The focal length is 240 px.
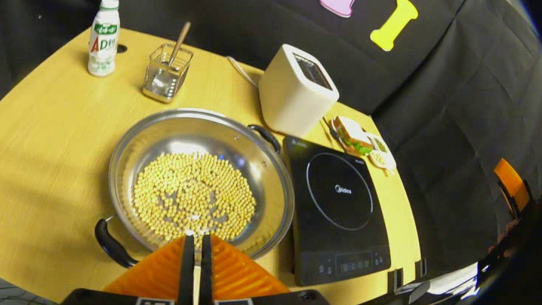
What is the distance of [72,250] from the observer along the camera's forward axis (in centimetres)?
20.4

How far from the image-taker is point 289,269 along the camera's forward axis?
0.36 m

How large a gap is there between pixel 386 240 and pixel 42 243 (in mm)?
601

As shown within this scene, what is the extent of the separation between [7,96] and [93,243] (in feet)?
1.21

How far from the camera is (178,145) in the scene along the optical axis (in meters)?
0.37

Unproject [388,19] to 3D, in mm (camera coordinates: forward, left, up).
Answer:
(778, -558, 594)

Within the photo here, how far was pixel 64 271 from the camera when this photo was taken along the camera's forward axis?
17.9 centimetres

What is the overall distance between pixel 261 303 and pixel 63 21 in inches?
38.12

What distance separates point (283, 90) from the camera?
0.53 metres

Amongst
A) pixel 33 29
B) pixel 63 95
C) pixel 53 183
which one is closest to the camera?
pixel 53 183

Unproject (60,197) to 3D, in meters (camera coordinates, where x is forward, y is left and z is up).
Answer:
(0.232, 0.282, -0.083)

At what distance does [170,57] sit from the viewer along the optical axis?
0.45 metres

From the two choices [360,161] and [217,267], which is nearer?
[217,267]

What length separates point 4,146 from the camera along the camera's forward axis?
19.5 cm

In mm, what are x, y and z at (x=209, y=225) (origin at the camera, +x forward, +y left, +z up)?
(332, 85, -124)

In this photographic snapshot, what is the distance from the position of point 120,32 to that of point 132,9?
0.11 m

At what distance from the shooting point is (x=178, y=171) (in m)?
0.36

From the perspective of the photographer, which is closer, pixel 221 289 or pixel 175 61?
pixel 221 289

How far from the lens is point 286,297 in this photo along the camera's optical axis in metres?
0.08

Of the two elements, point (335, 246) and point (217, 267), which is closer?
point (217, 267)

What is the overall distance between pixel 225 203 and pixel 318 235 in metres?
0.16

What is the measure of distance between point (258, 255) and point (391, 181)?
0.59 metres

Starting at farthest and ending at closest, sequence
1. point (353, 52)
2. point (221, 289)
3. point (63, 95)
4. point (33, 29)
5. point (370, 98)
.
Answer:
point (370, 98), point (353, 52), point (33, 29), point (63, 95), point (221, 289)
